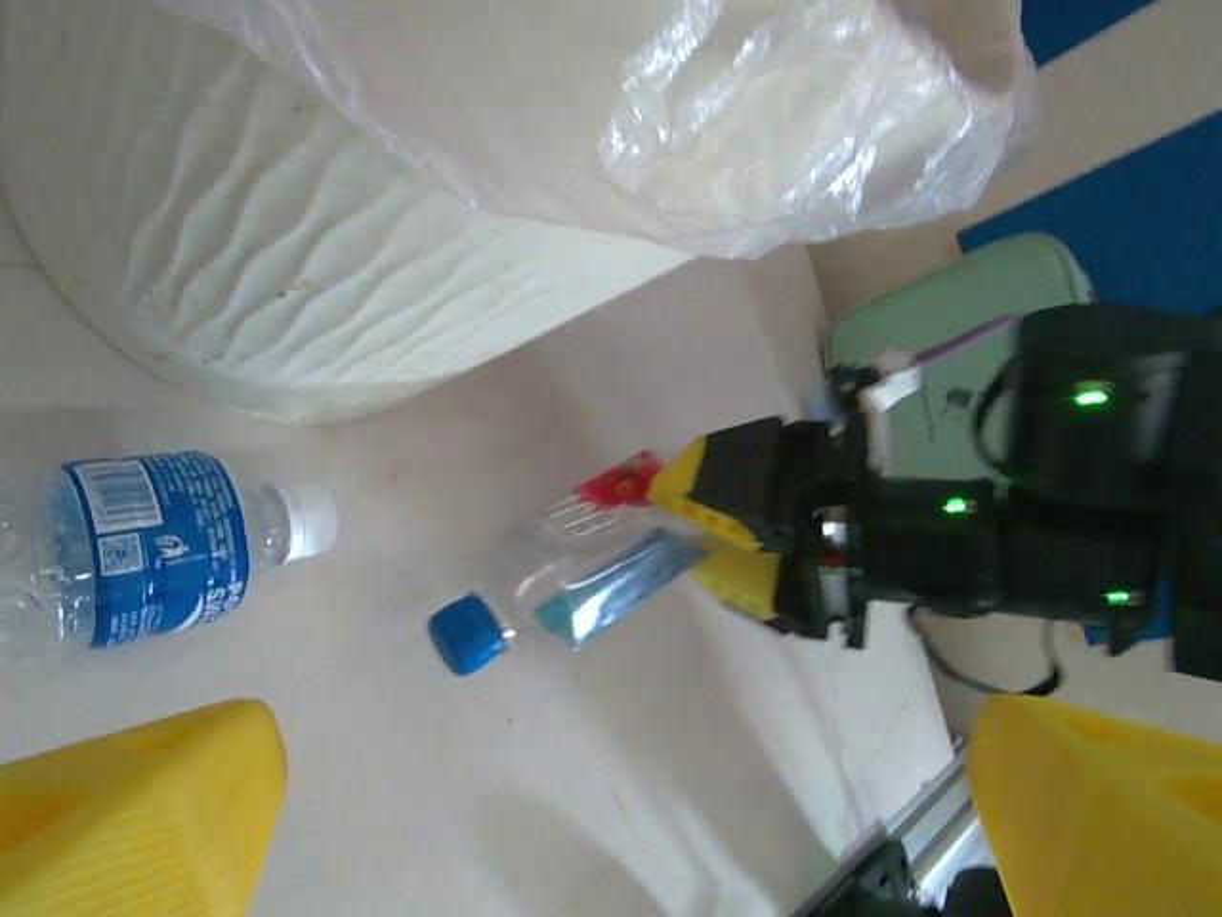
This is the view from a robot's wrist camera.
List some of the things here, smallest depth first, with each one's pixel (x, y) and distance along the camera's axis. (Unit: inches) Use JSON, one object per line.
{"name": "clear plastic bag", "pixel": [699, 127], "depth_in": 5.6}
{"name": "white trash bin", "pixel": [212, 216], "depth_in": 8.5}
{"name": "green case", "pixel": [1012, 276], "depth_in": 24.2}

